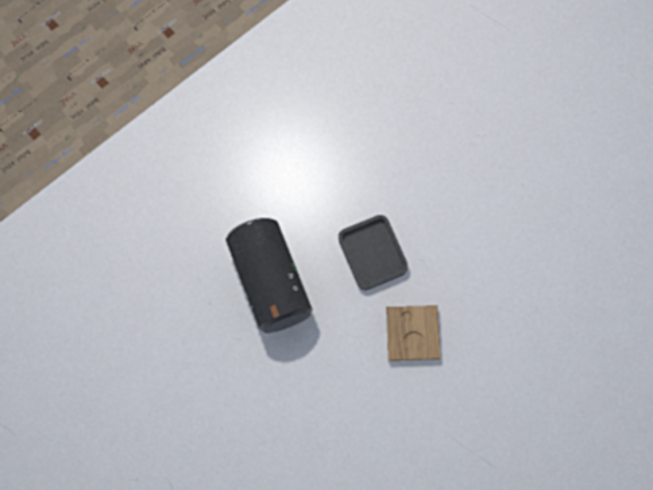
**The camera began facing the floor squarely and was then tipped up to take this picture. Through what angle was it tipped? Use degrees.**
16 deg.

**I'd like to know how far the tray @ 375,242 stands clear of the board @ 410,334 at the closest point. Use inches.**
1.1 in.

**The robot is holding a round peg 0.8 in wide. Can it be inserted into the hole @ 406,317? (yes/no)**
No.

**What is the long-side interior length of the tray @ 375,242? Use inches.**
2.8 in.

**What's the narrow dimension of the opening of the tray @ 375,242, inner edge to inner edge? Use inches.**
2.2 in.

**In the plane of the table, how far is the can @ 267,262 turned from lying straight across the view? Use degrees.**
69 deg.

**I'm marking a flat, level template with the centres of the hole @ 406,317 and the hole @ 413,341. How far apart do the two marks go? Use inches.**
1.2 in.

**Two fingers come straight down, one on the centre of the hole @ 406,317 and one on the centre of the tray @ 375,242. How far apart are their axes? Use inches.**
3.6 in.

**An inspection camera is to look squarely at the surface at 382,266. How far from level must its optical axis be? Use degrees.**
89 deg.

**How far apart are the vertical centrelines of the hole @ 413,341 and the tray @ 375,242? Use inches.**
4.7 in.

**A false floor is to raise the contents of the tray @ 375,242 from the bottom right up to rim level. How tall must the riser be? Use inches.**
0.3 in.

